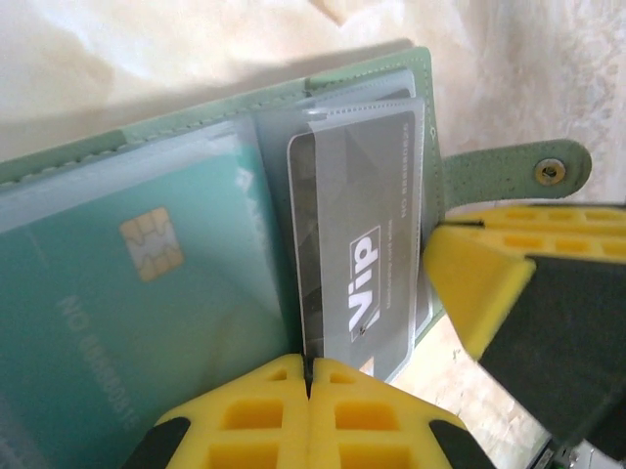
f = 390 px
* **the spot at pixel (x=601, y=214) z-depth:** 124 millimetres
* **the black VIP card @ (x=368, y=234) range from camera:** 100 millimetres
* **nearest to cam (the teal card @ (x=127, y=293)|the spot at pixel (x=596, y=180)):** the teal card @ (x=127, y=293)
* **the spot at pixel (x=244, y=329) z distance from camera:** 80 millimetres
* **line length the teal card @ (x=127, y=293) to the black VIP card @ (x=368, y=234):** 59 millimetres
